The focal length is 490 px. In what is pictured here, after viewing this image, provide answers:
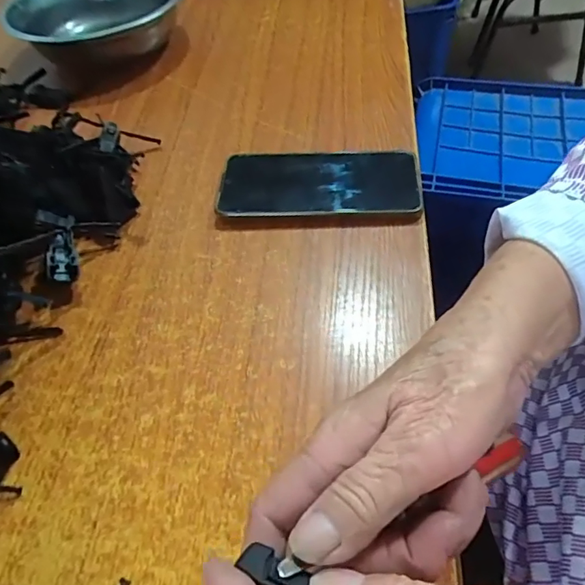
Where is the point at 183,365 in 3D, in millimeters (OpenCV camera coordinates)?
(-71, 48, 326)

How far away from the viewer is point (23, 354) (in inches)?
13.47

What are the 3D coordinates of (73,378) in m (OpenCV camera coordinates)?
(-0.143, 0.056, 0.327)

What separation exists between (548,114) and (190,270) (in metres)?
0.67

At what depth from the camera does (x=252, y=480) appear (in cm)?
27.8

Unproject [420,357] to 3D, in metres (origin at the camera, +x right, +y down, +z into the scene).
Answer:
(0.050, 0.025, 0.190)

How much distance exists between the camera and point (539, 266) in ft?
0.73

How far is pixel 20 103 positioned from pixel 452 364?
548 mm

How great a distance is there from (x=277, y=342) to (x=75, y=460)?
13.9 centimetres

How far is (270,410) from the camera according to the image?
0.30 metres

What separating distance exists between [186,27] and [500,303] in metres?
0.55

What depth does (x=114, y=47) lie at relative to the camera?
545 millimetres

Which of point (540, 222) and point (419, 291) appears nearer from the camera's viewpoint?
point (540, 222)

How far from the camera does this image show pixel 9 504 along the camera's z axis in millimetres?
281

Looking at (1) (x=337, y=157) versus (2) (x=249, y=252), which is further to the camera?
(1) (x=337, y=157)

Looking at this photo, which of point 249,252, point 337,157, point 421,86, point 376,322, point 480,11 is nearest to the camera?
point 376,322

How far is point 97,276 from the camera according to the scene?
0.38m

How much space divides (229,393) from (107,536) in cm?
9.8

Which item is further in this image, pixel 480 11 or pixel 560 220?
pixel 480 11

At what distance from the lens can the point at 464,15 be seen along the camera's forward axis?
1656mm

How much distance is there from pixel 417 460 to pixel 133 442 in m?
0.19

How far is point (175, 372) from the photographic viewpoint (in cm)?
32.4

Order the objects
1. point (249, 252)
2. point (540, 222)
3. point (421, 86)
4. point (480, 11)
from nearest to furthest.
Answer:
point (540, 222) → point (249, 252) → point (421, 86) → point (480, 11)
